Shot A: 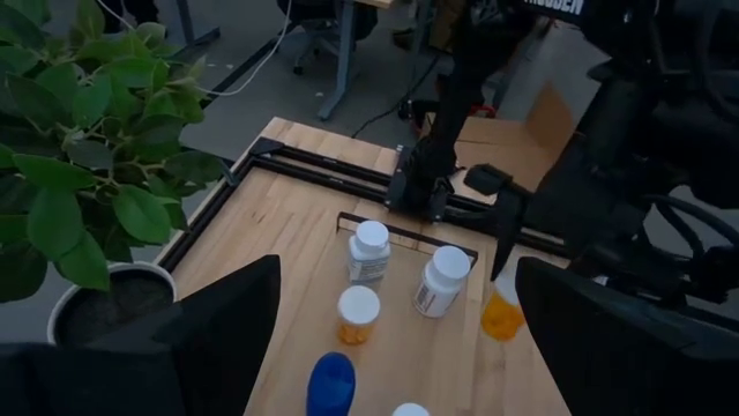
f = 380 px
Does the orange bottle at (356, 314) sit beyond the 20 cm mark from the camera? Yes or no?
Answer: Yes.
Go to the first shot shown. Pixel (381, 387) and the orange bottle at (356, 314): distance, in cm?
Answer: Around 9.1 cm.
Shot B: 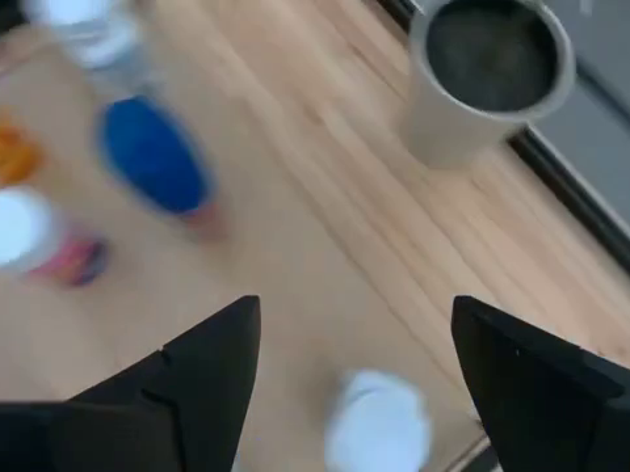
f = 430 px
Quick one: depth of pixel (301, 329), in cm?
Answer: Around 27.2 cm.
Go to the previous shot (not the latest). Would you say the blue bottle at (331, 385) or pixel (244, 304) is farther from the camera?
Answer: The blue bottle at (331, 385).
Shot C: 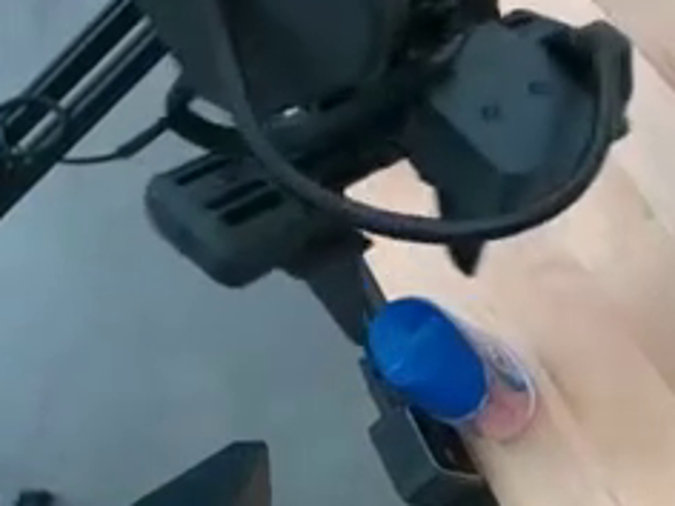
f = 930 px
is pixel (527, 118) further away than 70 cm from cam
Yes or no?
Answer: No.
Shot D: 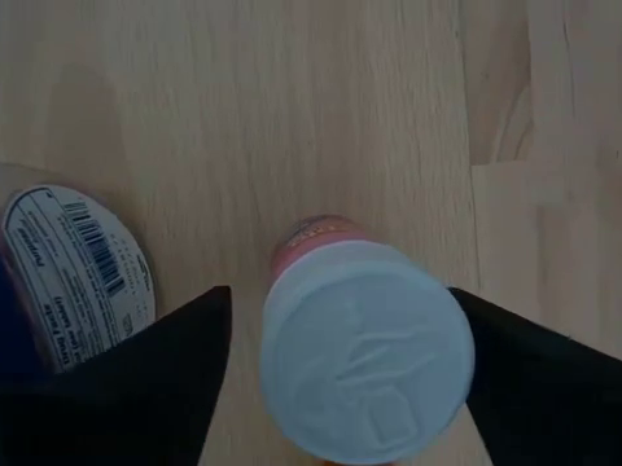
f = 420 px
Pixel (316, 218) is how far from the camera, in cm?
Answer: Around 14.1 cm.
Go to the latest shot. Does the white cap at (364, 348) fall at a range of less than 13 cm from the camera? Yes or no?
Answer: Yes.
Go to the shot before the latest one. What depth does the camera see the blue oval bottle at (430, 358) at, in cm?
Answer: Around 40.9 cm.
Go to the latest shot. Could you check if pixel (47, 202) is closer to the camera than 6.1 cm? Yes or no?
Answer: No.
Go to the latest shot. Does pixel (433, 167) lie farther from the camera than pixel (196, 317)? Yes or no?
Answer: Yes.
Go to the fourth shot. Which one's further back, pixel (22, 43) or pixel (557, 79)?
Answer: Pixel (557, 79).
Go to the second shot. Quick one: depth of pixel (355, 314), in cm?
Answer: Around 27.7 cm.
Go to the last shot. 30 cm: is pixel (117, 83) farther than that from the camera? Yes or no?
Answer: No.
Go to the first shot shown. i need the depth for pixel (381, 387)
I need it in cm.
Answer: Around 41.0 cm.
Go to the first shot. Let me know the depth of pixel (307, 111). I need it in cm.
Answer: Around 260.7 cm.
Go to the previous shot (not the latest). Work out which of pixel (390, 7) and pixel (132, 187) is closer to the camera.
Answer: Pixel (390, 7).
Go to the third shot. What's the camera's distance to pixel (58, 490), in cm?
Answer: Around 186.0 cm.
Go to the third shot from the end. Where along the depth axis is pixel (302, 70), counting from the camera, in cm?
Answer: Around 49.8 cm.
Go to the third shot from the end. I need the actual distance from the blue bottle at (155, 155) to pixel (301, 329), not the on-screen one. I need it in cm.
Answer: Around 13.7 cm.
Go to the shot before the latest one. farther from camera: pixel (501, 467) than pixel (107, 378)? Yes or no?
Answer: No.
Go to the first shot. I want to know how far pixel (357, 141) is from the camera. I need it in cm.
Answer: Around 93.7 cm.
